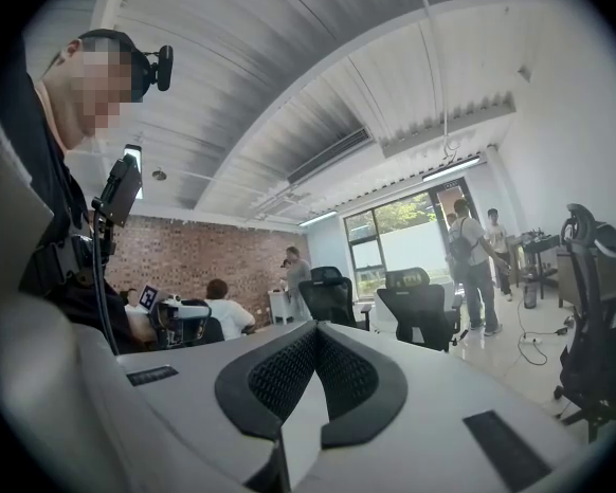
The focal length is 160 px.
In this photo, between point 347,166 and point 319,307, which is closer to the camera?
point 319,307

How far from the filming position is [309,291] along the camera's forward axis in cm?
180.9

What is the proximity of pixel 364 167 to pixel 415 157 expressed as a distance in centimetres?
168.2

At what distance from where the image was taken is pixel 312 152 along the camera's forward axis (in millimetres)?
2792

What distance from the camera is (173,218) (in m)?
3.252

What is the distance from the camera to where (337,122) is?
6.872 feet

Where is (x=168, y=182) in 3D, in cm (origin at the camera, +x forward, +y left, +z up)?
(267.2, 300.9, 131.3)

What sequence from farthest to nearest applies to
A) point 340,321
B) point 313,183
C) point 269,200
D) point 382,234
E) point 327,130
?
point 382,234, point 269,200, point 313,183, point 327,130, point 340,321

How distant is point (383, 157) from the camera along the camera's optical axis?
248.2cm

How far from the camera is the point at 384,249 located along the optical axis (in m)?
5.126

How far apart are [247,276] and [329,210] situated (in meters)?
3.725

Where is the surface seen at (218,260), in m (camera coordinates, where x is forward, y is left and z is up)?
(3.967, 2.364, -0.401)

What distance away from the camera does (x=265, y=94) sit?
4.939ft

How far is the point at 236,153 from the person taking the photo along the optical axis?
7.200 feet

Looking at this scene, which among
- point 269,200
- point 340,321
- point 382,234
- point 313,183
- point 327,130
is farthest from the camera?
point 382,234

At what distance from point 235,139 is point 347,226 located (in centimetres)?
484.1

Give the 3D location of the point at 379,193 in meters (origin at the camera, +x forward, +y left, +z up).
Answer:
(4.735, -2.318, 1.720)

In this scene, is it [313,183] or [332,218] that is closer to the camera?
[313,183]

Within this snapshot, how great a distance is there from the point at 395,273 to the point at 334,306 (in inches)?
28.39

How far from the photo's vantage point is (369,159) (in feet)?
8.294

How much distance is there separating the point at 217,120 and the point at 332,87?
165.7 cm

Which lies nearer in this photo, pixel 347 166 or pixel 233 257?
pixel 347 166

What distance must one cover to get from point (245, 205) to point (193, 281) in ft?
8.212
